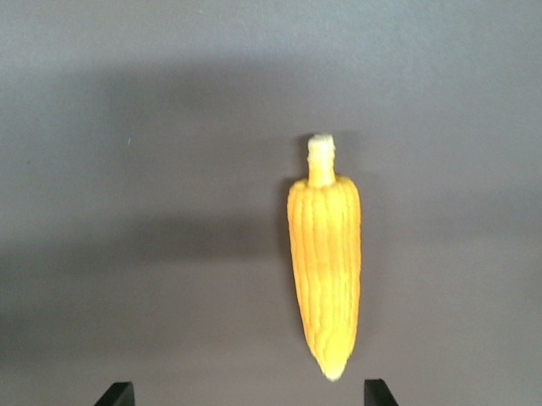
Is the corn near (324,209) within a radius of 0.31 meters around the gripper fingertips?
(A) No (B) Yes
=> B
